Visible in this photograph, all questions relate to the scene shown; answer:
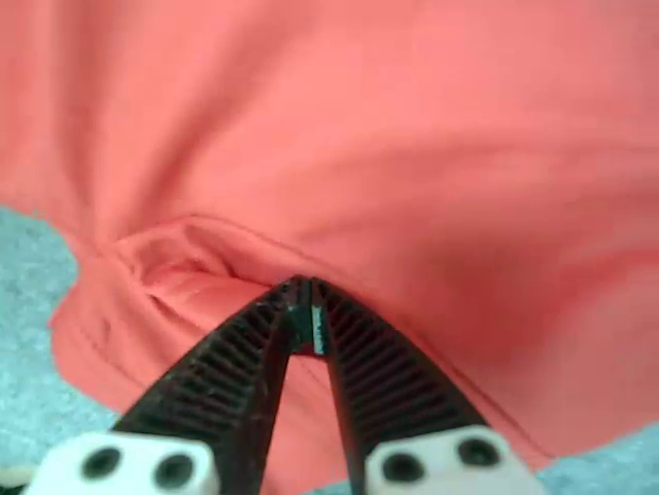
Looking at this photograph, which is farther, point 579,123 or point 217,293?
point 217,293

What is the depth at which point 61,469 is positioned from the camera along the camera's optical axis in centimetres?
7.3

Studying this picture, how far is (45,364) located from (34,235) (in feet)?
0.18

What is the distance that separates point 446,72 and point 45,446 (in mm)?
208

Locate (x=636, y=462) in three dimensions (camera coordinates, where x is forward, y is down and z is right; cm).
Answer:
(16.4, 7.8, 11.0)

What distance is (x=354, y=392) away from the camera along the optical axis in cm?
9.2

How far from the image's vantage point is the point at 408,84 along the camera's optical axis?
0.10m

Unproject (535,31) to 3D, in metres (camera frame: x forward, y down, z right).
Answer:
(0.096, -0.043, 0.043)

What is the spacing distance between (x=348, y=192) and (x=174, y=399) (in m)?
0.06

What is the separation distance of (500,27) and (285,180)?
5.8 cm

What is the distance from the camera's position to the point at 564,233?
11.6cm

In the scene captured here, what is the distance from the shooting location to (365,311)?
0.11 m

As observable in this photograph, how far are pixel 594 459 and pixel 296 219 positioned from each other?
0.455 ft

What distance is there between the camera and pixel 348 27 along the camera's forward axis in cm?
10.0

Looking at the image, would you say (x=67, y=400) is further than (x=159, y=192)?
Yes

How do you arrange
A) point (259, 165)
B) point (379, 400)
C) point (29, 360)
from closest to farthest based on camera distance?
point (379, 400)
point (259, 165)
point (29, 360)

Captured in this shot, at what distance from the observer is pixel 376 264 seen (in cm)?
12.7

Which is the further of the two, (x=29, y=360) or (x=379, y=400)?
(x=29, y=360)

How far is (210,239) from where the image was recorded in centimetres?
12.8

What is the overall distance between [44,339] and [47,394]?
0.098 feet

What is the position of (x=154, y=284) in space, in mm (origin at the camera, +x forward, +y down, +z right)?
(134, 12, -48)

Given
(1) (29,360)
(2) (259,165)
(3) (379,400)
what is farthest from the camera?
(1) (29,360)

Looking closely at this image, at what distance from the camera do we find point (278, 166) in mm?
117
